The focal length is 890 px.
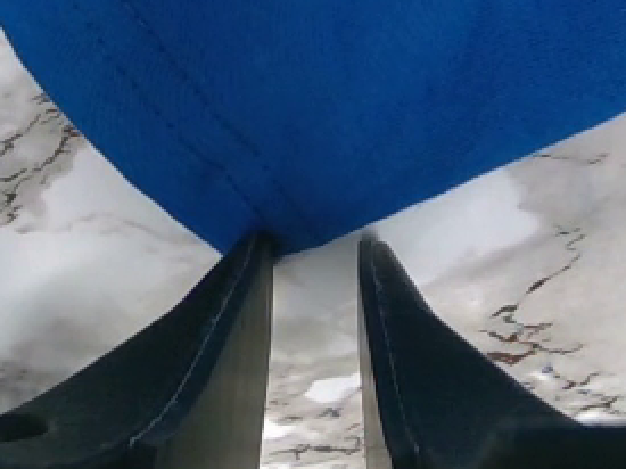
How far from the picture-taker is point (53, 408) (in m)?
0.08

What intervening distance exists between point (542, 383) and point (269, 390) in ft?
0.17

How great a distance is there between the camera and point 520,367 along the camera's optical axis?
0.535ft

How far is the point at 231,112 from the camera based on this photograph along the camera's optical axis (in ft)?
0.44

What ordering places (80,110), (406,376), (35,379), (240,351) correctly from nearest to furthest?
(406,376)
(240,351)
(80,110)
(35,379)

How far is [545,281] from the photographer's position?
15.0 centimetres

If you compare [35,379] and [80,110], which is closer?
[80,110]

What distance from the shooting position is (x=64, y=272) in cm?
16.5

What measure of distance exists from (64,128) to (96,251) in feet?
0.08

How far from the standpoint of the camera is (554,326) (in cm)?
15.6

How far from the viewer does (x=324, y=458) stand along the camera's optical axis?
187 mm

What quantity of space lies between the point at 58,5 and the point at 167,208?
0.04 m

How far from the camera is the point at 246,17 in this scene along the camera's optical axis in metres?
0.12

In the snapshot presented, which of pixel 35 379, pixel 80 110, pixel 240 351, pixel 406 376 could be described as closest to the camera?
pixel 406 376

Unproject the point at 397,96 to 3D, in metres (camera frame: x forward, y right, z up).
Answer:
(0.127, 0.012, 0.020)

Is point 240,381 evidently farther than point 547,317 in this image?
No

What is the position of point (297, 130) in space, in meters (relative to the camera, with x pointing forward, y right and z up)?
(0.134, -0.002, 0.016)

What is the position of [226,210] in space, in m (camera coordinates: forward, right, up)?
(0.146, -0.014, 0.004)

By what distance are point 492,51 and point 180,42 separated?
45 mm

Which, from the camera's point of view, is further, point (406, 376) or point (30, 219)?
point (30, 219)

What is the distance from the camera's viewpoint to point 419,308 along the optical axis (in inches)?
4.40

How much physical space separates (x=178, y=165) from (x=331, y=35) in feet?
0.11
